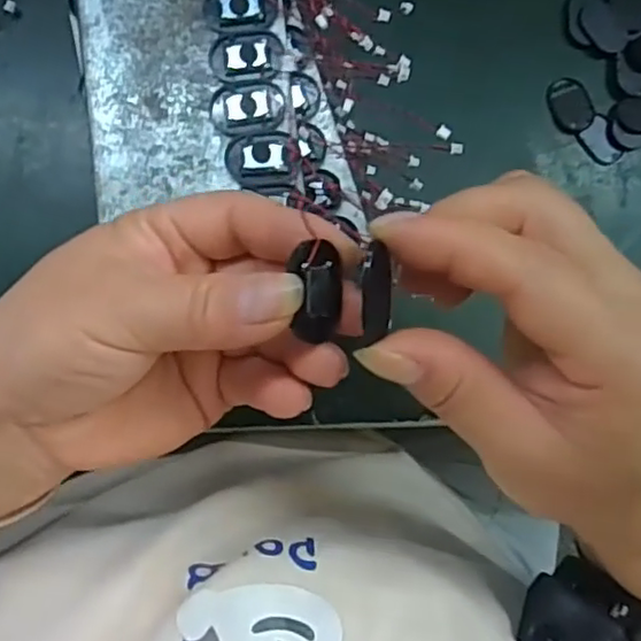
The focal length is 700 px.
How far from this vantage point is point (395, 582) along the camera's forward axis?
0.250 metres

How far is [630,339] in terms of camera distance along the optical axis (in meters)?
0.171

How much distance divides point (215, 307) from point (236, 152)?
94 millimetres

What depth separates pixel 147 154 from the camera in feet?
0.868

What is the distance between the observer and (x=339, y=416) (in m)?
0.334

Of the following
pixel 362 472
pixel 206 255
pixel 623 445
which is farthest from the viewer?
pixel 362 472

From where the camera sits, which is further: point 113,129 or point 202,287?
point 113,129

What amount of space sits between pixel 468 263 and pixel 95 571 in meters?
0.148

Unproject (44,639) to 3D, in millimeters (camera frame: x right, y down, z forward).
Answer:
(-77, 89, 198)

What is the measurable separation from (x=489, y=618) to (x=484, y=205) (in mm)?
142

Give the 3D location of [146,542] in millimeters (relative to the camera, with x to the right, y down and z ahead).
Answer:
(-58, 74, 235)

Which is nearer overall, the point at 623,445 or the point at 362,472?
the point at 623,445

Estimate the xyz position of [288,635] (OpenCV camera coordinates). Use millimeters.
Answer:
(-10, 99, 224)

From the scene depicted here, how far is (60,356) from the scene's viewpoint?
0.192 meters

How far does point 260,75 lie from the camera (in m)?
0.262

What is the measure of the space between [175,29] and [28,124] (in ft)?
0.335

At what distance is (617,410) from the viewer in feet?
0.584

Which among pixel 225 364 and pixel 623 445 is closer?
pixel 623 445

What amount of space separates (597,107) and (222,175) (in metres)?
0.209

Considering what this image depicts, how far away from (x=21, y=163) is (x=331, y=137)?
15.3cm

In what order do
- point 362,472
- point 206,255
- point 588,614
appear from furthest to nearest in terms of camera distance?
point 362,472 > point 588,614 > point 206,255

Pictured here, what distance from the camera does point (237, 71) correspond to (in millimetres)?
263

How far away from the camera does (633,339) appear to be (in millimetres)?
171
